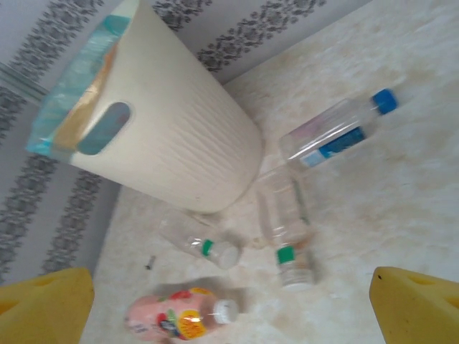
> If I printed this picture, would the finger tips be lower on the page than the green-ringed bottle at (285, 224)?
Yes.
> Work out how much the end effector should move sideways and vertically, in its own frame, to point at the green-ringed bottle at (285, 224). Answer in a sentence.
Move the gripper 0.073 m to the right and 0.145 m down.
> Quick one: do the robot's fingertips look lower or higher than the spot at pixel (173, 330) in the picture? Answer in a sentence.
The robot's fingertips are higher in the picture.
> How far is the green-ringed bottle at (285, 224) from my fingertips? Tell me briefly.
About 0.283 m from the green-ringed bottle at (285, 224).
